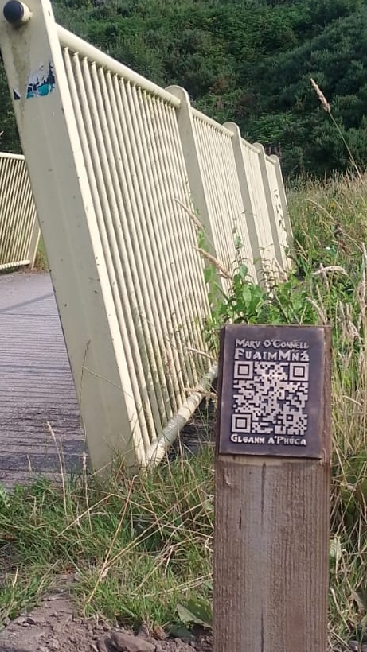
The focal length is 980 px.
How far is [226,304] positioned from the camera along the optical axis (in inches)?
170

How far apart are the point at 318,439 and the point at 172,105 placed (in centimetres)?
384

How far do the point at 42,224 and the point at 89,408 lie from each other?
66 centimetres

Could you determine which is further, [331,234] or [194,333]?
[331,234]

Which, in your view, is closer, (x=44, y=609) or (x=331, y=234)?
(x=44, y=609)

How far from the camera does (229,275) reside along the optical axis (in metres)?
3.64

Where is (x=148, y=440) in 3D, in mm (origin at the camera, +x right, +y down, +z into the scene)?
(-132, 432, 3674)

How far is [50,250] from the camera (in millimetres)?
3334

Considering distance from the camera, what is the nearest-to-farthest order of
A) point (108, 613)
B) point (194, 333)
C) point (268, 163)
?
point (108, 613), point (194, 333), point (268, 163)

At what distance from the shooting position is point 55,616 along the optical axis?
8.53 feet

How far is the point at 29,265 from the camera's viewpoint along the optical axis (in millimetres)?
14180

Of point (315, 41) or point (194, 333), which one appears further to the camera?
point (315, 41)

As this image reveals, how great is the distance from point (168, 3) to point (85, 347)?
3963cm

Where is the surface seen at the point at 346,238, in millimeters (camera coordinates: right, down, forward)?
(1064, -566, 6418)

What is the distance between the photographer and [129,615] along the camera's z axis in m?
2.63

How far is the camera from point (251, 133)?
2953cm

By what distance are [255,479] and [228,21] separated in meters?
38.3

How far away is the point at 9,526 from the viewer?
3.27m

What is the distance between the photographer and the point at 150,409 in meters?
3.77

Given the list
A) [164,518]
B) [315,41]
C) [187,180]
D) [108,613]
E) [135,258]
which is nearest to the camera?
[108,613]

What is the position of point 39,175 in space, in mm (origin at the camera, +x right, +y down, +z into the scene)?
(-484, -505, 3313)

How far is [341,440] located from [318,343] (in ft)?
3.86

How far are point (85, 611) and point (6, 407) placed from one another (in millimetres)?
2803
